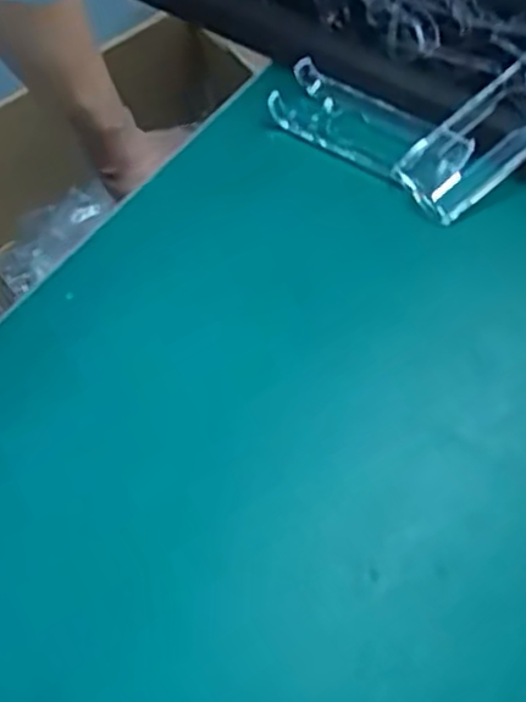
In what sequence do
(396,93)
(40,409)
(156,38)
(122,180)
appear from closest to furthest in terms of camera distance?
1. (40,409)
2. (396,93)
3. (122,180)
4. (156,38)

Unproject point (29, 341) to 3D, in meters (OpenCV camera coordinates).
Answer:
(-0.114, -0.005, 0.424)

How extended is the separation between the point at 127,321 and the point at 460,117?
0.700ft

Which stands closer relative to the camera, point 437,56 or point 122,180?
point 437,56

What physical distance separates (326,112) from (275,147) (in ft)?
0.121

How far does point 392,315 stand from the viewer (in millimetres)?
439

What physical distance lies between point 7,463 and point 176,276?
0.122 meters

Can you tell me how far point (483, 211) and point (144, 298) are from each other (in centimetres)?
18.7

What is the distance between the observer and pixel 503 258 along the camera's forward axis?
1.470 ft

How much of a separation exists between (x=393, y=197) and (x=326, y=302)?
0.242ft

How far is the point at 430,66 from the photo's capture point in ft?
1.584

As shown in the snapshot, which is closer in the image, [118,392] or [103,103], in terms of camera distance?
[118,392]

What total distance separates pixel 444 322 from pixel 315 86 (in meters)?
0.161

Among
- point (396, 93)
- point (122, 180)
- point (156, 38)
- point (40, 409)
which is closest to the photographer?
point (40, 409)

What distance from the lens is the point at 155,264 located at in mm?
445

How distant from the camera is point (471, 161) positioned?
1.555 ft

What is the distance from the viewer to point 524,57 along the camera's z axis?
48.2 centimetres

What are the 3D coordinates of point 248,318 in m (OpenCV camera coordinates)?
(-0.007, -0.017, 0.437)

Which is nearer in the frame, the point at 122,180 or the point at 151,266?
the point at 151,266

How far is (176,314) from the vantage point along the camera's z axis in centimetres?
43.4

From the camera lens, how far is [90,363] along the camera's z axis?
0.423 m

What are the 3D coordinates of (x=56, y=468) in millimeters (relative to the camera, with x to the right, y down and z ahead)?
(-97, 55, 412)

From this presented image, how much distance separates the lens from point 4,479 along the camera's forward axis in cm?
40.9
